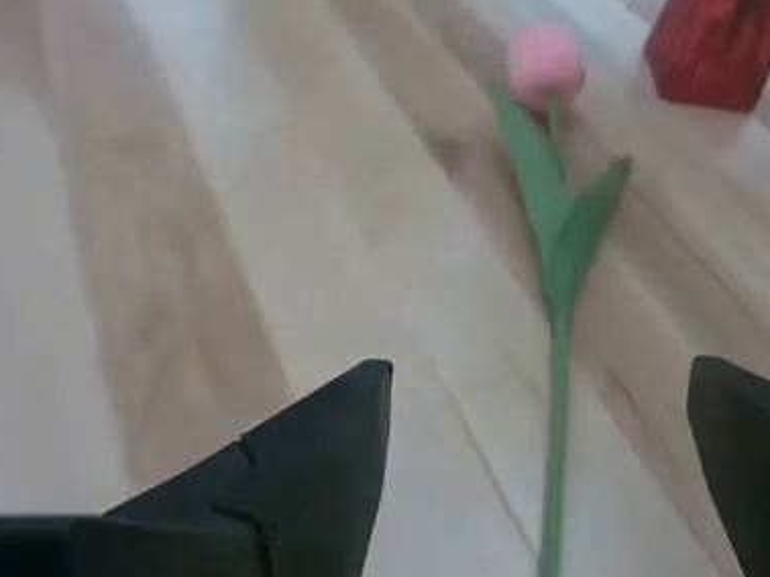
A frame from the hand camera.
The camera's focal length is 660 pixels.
### Judging sizes from this photo as if everything were the same distance away, would you overestimate or underestimate the size of the pink tulip near (546, 68) relative to the green stem near (555, 465)?
underestimate

### After exchanging the two side halves of this picture, would the left half contain the red vase near (718, 31)?
yes

### If they were exactly equal in size, which would fill more of the frame: the green stem near (555, 465) or the pink tulip near (546, 68)?
the green stem

### Is the right half of the image free of the green stem near (555, 465)?
no

### From the camera's viewpoint, would 'go right of the green stem near (555, 465)' be a good hint for finding the red vase near (718, 31)?
yes

### Pulling the pink tulip near (546, 68) toward the side edge of the photo it's farthest from: left or right?
left

